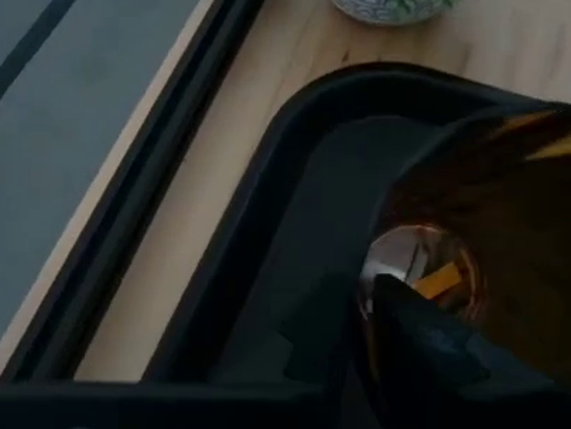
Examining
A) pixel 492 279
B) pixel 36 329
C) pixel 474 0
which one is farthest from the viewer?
pixel 474 0

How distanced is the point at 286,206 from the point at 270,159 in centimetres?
2.4

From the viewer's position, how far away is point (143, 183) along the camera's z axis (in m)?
0.222

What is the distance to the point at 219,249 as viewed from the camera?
0.197m

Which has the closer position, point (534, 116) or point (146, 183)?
point (534, 116)

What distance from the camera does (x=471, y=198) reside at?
0.415ft

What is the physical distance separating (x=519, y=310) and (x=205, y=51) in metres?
0.206

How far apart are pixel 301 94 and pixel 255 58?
0.047 metres

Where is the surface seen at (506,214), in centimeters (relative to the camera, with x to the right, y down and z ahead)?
(6.3, 0.0, 12.5)

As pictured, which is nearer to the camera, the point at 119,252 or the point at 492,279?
the point at 492,279

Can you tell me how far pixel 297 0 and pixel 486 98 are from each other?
129 millimetres

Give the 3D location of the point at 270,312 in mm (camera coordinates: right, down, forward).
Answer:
(-6, 43, 201)

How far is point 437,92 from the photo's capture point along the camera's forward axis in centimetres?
22.3

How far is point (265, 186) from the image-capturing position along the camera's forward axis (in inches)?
8.33

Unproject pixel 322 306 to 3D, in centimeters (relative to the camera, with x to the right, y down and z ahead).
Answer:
(0.7, 1.7, 8.4)

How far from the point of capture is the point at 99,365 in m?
0.195

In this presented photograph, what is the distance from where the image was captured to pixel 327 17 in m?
0.267

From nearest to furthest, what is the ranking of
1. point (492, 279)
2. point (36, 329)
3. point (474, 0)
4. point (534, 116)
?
point (534, 116) → point (492, 279) → point (36, 329) → point (474, 0)

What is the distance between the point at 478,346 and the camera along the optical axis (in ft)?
0.223

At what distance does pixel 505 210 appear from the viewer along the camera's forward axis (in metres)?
0.124

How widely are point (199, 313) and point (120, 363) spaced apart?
0.131ft

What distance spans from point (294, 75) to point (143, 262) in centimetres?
12.5

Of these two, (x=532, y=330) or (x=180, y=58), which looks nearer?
(x=532, y=330)
